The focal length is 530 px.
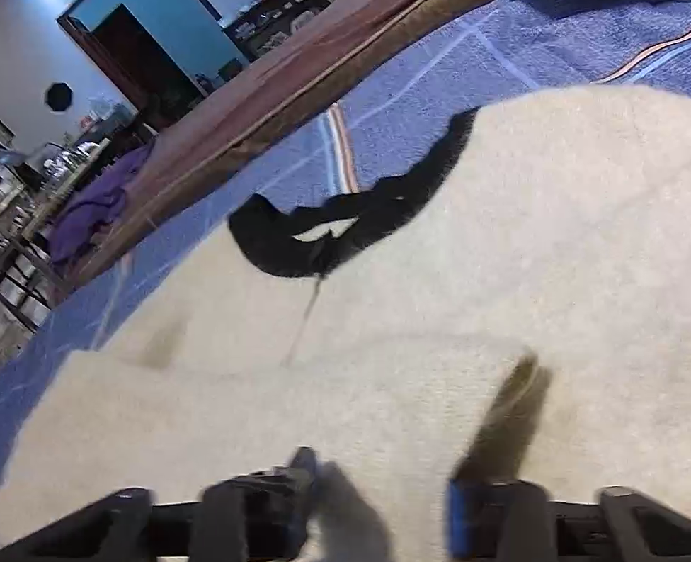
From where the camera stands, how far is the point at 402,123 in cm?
39.4

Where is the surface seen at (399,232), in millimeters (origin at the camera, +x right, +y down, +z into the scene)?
(30, -27, 293)

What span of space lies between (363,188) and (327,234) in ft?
0.19

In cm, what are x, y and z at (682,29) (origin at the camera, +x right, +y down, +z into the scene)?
(21.4, -17.2, 26.5)

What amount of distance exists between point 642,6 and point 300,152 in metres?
0.32

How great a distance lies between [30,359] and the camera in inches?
24.54

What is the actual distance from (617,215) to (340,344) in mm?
146

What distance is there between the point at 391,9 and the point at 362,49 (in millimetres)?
104

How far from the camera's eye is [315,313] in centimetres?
29.4

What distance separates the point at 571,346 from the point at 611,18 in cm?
28.1

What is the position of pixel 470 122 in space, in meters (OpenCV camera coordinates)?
(0.073, -0.095, 0.300)

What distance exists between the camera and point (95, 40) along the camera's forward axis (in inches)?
167.79

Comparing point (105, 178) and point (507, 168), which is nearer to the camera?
point (507, 168)

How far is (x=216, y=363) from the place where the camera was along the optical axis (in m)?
0.32

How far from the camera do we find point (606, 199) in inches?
8.13

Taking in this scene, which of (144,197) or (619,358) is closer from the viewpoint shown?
(619,358)

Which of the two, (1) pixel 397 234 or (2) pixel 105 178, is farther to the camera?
(2) pixel 105 178

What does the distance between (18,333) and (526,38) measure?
12.924 ft

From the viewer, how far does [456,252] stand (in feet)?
0.82

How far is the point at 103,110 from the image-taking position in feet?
14.84

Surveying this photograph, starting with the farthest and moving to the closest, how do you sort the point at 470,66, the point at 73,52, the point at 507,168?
the point at 73,52
the point at 470,66
the point at 507,168

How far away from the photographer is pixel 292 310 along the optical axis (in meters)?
0.31

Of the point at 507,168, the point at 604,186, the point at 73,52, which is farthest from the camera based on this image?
the point at 73,52
